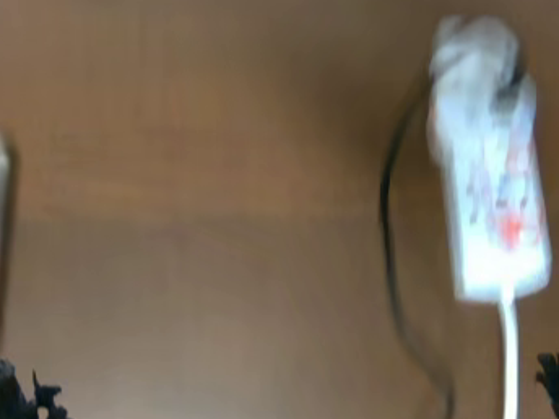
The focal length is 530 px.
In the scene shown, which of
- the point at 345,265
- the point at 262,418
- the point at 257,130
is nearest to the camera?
the point at 262,418

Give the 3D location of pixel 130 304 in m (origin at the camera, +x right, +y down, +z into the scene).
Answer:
(-0.109, 0.070, 0.385)

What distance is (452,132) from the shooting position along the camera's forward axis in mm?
371

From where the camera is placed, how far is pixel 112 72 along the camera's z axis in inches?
17.09

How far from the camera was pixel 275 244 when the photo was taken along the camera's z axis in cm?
39.6

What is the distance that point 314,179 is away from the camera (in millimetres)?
409

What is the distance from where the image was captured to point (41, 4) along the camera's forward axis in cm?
45.2

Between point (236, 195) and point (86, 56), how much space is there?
179 millimetres

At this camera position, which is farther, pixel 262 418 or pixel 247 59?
pixel 247 59

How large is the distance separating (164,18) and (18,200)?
0.633 feet

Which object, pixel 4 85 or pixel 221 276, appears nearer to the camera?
pixel 221 276

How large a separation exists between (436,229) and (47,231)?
0.968ft

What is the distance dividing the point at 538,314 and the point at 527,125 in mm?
135

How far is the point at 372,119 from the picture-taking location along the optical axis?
0.421 meters

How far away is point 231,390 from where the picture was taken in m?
0.370

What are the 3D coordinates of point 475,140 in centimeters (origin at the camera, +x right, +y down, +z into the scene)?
(14.0, -4.9, 37.7)

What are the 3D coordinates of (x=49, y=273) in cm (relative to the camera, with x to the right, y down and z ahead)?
(-17.2, 4.8, 39.2)

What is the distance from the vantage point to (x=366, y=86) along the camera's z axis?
1.406 ft

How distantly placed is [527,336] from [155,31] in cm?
37.8

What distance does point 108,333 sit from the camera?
0.380 meters

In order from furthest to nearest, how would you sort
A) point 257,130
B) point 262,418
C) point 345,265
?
1. point 257,130
2. point 345,265
3. point 262,418

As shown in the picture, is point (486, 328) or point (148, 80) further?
point (148, 80)

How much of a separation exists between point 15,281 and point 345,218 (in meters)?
0.252
